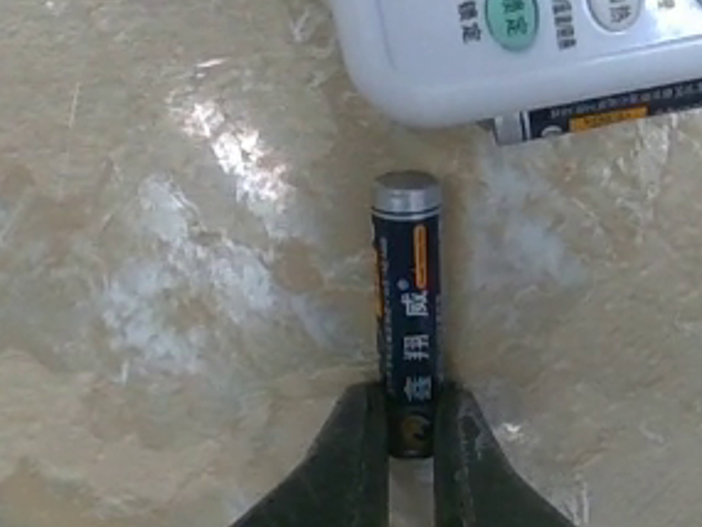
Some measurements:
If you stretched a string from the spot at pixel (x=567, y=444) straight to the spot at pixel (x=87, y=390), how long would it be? 7.6 cm
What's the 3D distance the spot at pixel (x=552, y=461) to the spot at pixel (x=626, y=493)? 1.4 cm
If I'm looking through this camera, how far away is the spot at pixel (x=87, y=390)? 15.5 cm
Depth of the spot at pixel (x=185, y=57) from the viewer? 13.5 cm
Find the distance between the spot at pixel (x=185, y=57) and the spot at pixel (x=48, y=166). 2.6 cm
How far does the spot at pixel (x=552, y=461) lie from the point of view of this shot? 15.3 cm
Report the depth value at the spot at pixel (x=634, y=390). 14.8 cm
